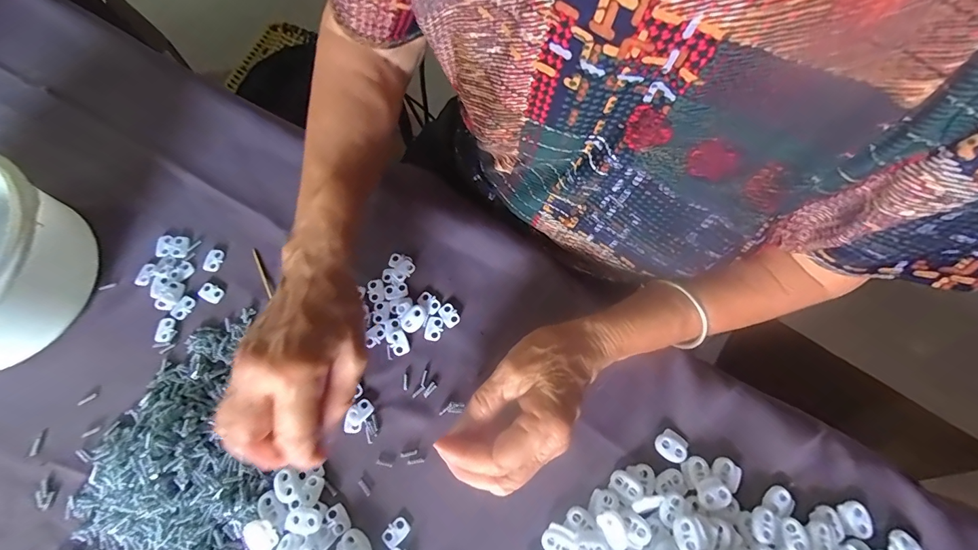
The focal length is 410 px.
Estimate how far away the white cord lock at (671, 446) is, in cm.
29.7
